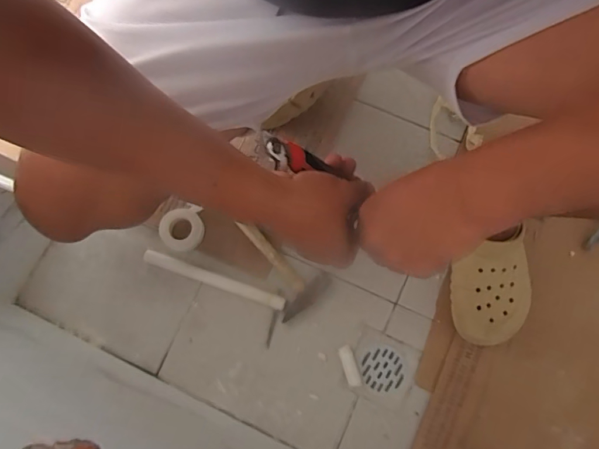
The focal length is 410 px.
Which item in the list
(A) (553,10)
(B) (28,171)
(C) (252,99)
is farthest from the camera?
(B) (28,171)

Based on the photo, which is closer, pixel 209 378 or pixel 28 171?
pixel 28 171

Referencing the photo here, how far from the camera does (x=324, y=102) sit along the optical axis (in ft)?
2.373

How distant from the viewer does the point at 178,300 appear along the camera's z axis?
0.666m

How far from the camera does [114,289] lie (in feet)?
2.192

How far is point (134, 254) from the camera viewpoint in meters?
0.681

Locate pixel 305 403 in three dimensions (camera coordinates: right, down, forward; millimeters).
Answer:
(10, 272, 626)

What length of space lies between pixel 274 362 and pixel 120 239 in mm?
321

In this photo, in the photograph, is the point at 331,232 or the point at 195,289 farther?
the point at 195,289

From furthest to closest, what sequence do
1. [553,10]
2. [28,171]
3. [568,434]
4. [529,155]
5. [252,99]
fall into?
[568,434], [28,171], [252,99], [553,10], [529,155]

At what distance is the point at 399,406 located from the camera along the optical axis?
62.7 cm

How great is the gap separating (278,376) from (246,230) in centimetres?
23.1

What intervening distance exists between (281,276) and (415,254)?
37.6 centimetres

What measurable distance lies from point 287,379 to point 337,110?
458 millimetres

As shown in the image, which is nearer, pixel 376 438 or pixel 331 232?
pixel 331 232

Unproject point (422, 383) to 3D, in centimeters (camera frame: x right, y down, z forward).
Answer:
(19.0, 24.6, 63.1)

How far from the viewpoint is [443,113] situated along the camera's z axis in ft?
2.307

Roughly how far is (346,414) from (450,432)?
0.155 metres

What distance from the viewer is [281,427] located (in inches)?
24.39

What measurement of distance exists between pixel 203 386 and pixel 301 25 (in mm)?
525

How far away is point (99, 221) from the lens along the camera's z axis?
504 millimetres

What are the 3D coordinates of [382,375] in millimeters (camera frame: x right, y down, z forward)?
(130, 235, 639)

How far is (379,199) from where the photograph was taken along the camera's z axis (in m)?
0.324
